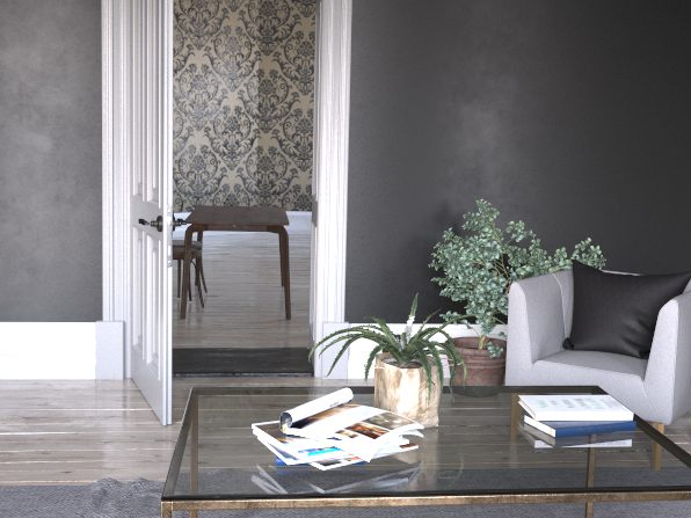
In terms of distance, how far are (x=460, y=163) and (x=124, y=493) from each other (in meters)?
2.93

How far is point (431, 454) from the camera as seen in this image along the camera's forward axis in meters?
2.83

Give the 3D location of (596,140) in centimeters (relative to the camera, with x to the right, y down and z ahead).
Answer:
(152, -71, 613)

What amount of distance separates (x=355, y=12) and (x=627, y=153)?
185 centimetres

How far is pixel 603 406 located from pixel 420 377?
612 millimetres

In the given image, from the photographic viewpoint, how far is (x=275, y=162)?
15.0 metres

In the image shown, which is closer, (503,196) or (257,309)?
(503,196)

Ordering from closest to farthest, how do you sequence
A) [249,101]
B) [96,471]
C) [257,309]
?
[96,471] < [257,309] < [249,101]

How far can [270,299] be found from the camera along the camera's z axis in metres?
9.03

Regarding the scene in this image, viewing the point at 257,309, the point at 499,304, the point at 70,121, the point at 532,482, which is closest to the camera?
the point at 532,482

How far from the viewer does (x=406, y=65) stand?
19.6 ft

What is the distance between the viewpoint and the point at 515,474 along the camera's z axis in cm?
268

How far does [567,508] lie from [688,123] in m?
3.07

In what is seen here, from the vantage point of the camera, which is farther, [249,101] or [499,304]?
[249,101]

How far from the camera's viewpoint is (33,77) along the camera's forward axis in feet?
19.1

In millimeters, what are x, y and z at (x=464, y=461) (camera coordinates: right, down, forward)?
(323, 551, 2777)

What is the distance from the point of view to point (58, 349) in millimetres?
6005

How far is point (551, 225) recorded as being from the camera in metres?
6.18

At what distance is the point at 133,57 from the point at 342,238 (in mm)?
1545

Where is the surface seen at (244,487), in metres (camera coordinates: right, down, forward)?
(-0.25, 0.56, 2.56)

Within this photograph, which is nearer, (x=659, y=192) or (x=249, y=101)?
(x=659, y=192)

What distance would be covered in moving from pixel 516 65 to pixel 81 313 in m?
2.92

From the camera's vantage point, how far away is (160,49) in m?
4.95
